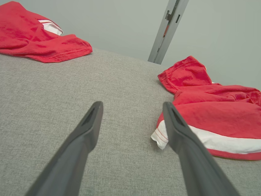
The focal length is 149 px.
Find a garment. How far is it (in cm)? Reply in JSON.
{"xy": [223, 115], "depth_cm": 25.4}
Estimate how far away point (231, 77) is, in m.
0.852
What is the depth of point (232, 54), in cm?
77.0
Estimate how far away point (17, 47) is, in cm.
29.7
